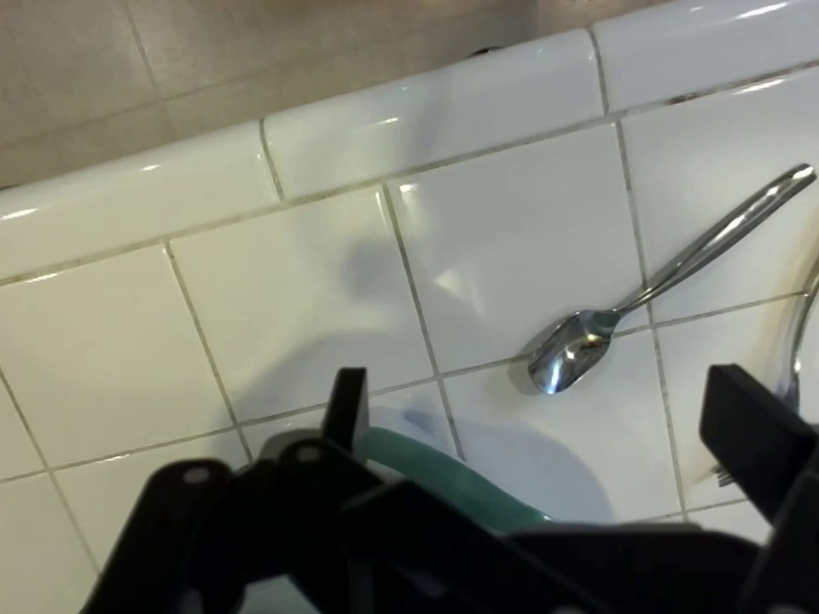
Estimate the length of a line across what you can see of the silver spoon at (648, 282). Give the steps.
Actual span ≈ 14.3 cm
Endpoints: (532, 381), (762, 187)
Span in the image = √((762 − 532)² + (381 − 187)²) = 301 px
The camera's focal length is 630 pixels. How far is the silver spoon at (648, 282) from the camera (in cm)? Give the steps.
Depth = focal length × actual span ÷ span in the image = 630 × 14.3 ÷ 301 = 29.9 cm
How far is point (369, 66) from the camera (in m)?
1.226
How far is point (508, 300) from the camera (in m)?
0.316
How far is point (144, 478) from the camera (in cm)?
35.2
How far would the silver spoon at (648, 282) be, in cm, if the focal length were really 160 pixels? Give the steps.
Depth = focal length × actual span ÷ span in the image = 160 × 14.3 ÷ 301 = 7.6 cm
